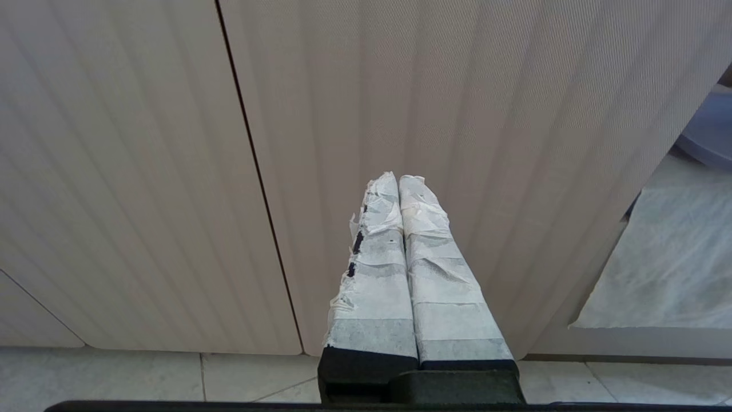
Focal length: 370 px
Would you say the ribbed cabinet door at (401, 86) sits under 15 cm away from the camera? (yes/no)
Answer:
no
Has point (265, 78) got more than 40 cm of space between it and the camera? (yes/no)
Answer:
no
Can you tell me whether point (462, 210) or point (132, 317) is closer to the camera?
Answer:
point (462, 210)
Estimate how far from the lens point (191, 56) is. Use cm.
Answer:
30.3 cm
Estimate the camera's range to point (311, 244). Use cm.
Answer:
46.3 cm
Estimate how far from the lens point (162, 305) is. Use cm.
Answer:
56.8 cm
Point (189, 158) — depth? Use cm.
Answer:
37.4 cm
